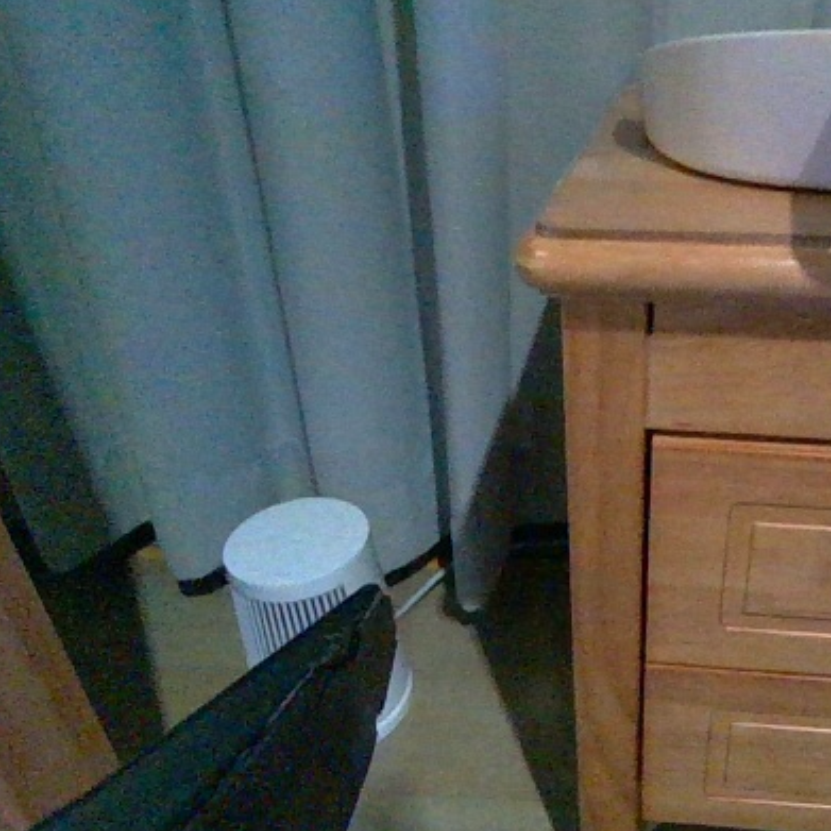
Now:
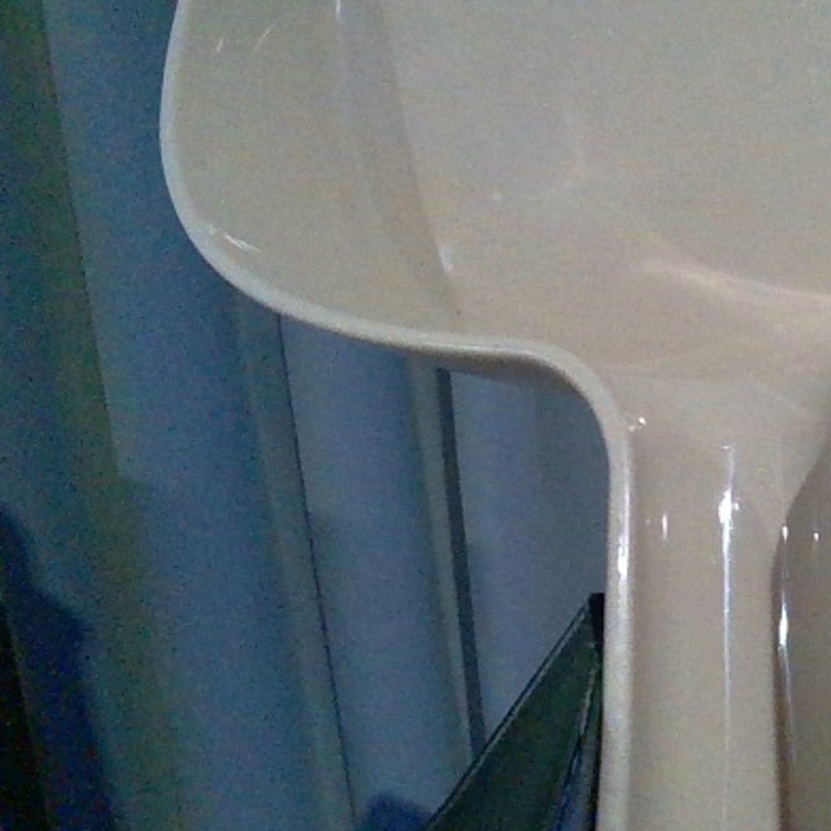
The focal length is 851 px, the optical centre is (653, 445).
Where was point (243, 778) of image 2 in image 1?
[161, 292]
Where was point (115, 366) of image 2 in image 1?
out of view
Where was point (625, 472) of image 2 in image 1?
moved
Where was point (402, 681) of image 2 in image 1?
[336, 193]
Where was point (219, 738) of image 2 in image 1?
[129, 241]
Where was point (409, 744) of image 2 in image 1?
[345, 268]
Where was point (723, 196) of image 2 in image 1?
out of view
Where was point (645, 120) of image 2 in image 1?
out of view
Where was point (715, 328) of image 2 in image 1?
out of view
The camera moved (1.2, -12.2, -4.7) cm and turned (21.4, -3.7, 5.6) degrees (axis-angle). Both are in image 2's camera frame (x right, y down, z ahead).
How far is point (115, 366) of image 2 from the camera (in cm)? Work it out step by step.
In image 1: out of view, so can't triangulate
Depth by eye ≈ 66.4 cm
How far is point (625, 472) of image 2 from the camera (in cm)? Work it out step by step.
In image 1: it moved, so can't triangulate
Depth by eye ≈ 9.2 cm
